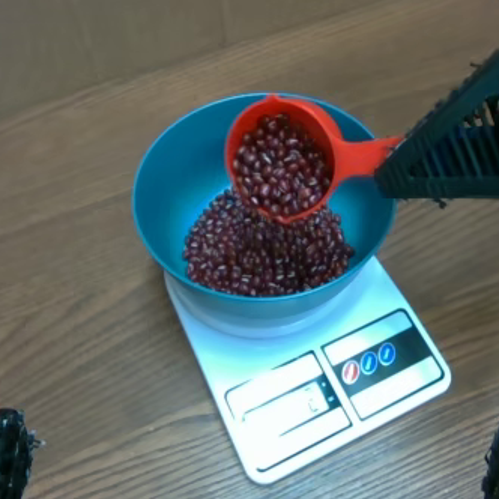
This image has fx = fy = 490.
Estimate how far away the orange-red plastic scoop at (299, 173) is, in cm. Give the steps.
Physical size ≈ 6.1 cm
Opposite edges: (280, 222), (324, 111)
Apparent size = √((324 - 280)² + (222 - 111)²) = 119 px
Depth = focal length · physical size / apparent size = 490 · 6.1 / 119 = 25.1 cm
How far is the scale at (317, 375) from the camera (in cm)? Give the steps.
Physical size ≈ 15.1 cm
Opposite edges: (208, 383), (403, 297)
Apparent size = √((403 - 208)² + (383 - 297)²) = 213 px
Depth = focal length · physical size / apparent size = 490 · 15.1 / 213 = 34.7 cm
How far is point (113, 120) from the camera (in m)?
0.50
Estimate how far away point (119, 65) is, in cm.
52.1
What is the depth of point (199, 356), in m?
0.34
